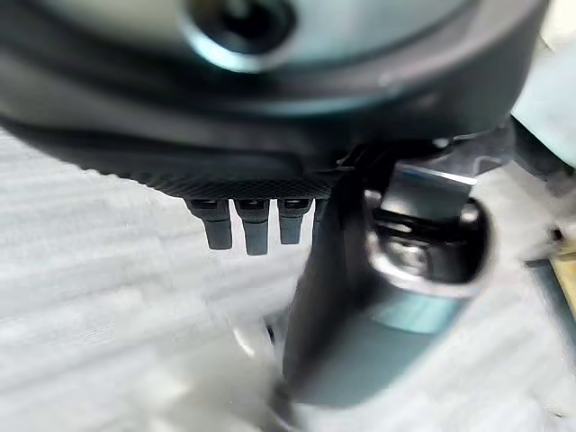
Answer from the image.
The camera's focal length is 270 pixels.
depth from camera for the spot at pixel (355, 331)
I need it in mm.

64 mm

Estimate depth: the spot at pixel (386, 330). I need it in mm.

60 mm

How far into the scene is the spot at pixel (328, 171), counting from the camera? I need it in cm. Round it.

7 cm

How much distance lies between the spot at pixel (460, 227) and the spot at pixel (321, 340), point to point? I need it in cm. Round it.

5 cm

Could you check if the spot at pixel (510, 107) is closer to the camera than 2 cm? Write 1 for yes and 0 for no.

0

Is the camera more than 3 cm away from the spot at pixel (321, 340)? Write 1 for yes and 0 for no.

1

